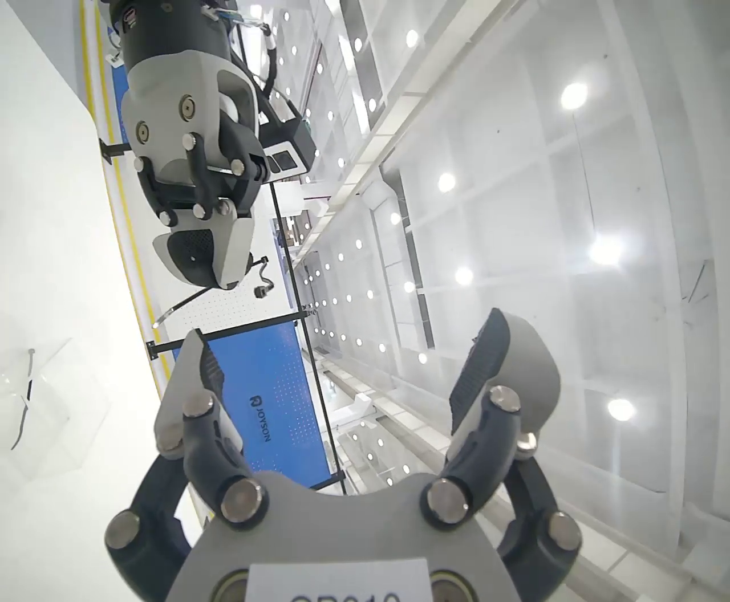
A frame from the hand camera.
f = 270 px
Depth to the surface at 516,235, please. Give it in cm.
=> 328.1 centimeters
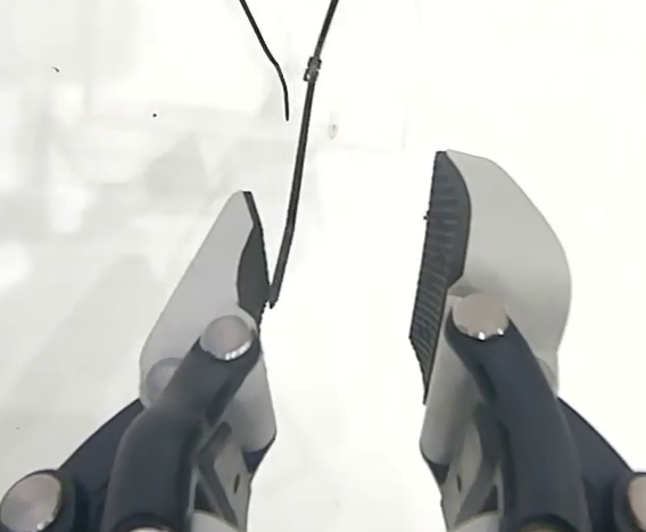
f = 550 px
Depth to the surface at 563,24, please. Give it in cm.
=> 24.9 centimeters
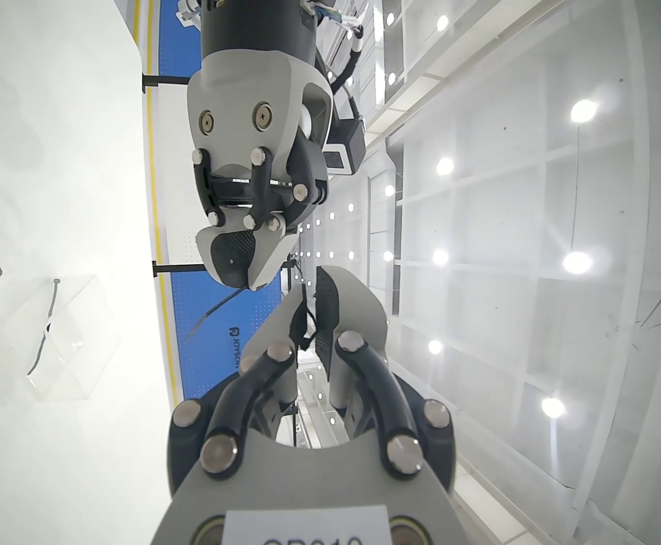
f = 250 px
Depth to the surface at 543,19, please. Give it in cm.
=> 241.6 centimeters
